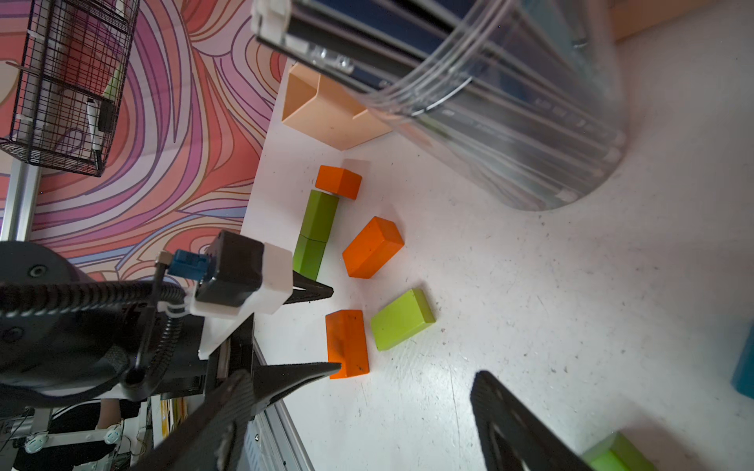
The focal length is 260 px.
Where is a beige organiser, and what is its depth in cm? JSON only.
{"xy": [323, 112], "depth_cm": 27.9}
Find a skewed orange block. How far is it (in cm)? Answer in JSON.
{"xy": [339, 180], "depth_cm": 31.9}
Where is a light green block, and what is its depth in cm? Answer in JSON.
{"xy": [404, 318], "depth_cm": 23.0}
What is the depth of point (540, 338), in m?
0.167
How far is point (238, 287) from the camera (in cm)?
14.3
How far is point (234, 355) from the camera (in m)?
0.199
